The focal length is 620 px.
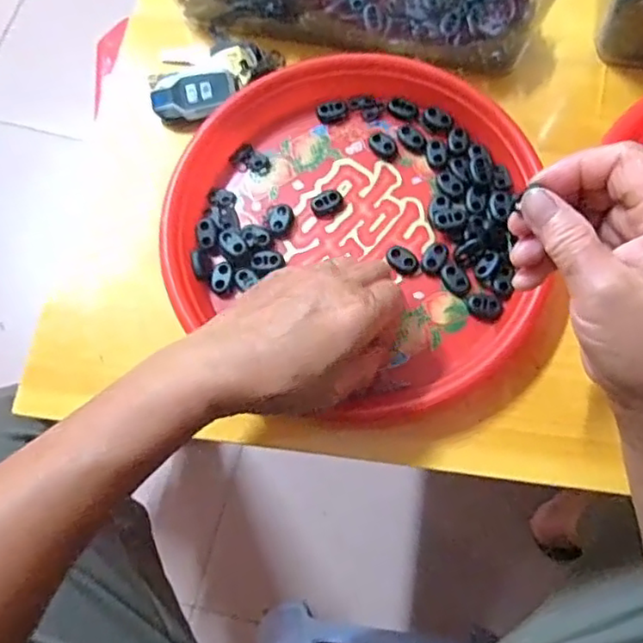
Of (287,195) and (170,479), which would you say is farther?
(170,479)

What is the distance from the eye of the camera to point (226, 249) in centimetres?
39.3

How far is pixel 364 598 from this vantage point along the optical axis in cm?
79.3

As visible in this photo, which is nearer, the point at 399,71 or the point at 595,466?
the point at 595,466

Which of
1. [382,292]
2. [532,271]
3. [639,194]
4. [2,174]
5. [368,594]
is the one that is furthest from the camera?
[2,174]

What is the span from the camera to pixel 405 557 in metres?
0.808

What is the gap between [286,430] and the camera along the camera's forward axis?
37.8 centimetres

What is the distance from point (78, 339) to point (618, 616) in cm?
38.9

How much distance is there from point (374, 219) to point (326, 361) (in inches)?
5.48

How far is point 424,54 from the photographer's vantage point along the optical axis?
0.418 meters

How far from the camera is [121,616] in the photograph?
44.7 cm

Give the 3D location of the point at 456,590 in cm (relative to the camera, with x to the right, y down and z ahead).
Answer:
(17.3, 33.7, 79.2)

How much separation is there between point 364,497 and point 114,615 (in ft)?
1.391

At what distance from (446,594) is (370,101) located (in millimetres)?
630

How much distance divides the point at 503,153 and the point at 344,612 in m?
0.617

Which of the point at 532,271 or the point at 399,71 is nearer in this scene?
the point at 532,271

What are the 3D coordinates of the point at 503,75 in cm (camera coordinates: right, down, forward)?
(13.1, -17.6, 42.5)

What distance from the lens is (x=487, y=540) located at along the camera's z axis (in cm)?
79.9

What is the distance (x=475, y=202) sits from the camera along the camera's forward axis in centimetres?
39.8

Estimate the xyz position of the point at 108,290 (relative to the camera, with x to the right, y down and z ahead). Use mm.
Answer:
(-140, -22, 428)

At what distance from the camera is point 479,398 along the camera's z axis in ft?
1.224

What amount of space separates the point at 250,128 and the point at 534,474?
28.9 centimetres

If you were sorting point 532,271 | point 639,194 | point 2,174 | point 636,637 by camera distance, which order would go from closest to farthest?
point 639,194
point 532,271
point 636,637
point 2,174
